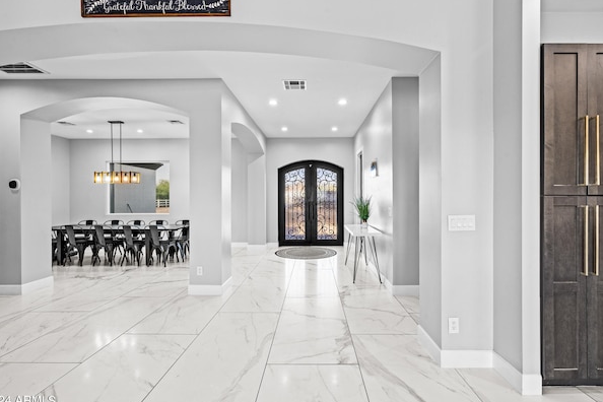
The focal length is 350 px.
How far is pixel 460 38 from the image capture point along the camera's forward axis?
284 centimetres

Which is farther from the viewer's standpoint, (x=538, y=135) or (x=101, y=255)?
(x=101, y=255)

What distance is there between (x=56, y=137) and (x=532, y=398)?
1142 centimetres

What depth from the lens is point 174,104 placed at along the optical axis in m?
5.10

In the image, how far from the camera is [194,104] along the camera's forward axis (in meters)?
5.07

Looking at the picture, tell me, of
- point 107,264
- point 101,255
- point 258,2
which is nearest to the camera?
point 258,2

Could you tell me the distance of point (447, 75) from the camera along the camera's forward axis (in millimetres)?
2834

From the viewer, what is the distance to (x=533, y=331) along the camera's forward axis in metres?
2.41

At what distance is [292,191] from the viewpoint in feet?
34.3

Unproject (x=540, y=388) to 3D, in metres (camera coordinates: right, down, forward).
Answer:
(1.67, 1.31, 2.40)

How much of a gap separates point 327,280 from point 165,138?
22.4 ft

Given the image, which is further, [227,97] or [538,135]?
[227,97]

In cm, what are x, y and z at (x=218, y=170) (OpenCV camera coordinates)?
(-117, -44, 500)

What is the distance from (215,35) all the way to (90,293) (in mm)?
4276

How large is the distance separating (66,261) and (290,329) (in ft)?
21.6

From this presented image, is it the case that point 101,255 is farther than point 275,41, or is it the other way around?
point 101,255

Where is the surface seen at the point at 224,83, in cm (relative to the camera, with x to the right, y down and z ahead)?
(-114, -175, 526)

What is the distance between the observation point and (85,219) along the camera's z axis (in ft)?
33.5

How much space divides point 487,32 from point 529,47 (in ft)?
1.60

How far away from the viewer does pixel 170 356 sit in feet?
10.0

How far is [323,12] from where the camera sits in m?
2.86

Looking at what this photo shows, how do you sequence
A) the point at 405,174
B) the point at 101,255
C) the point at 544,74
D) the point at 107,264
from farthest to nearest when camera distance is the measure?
the point at 101,255 → the point at 107,264 → the point at 405,174 → the point at 544,74

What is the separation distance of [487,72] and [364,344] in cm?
261
